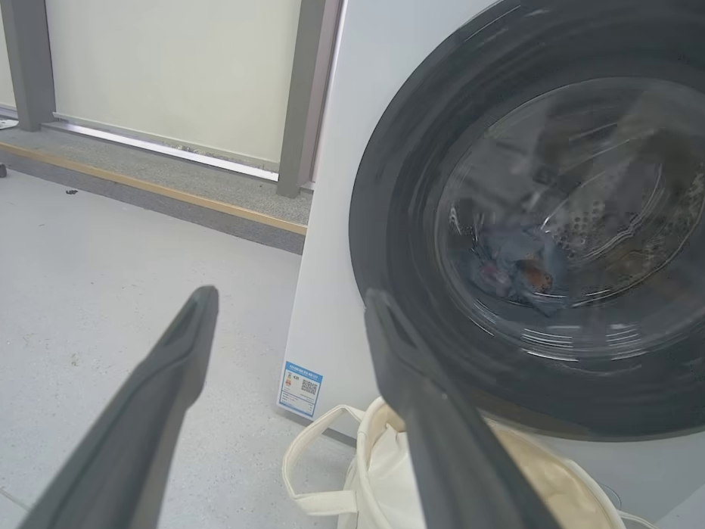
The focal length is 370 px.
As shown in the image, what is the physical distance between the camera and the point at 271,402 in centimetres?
74.2

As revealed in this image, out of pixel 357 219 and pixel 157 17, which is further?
pixel 157 17

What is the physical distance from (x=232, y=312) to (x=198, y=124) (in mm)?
1036

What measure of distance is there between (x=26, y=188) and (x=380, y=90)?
168.7 cm

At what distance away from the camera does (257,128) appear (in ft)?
4.945

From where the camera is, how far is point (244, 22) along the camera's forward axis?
1323mm

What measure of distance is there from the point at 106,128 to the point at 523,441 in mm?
2085

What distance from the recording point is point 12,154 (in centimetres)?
143.7

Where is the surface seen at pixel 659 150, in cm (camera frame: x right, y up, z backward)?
(30.6, 11.5, -40.2)

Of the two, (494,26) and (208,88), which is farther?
(208,88)

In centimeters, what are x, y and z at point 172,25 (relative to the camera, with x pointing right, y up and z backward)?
(-73.1, 97.9, -138.1)

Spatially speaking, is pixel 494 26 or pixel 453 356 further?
pixel 453 356

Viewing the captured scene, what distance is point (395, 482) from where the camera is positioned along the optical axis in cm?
53.9

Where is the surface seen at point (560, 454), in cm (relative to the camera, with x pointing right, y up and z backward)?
(27.0, -25.0, -52.4)

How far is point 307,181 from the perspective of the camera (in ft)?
4.807

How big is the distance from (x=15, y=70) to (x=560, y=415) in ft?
7.743

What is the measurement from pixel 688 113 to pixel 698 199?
3.72 inches

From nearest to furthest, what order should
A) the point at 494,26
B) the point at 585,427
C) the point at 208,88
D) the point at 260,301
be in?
the point at 494,26
the point at 585,427
the point at 260,301
the point at 208,88

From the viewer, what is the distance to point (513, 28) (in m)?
0.332

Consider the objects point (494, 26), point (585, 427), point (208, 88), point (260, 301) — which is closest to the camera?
point (494, 26)

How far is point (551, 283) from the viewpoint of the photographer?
54.8 cm

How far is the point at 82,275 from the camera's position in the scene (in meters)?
0.960

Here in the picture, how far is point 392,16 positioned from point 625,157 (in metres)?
0.286
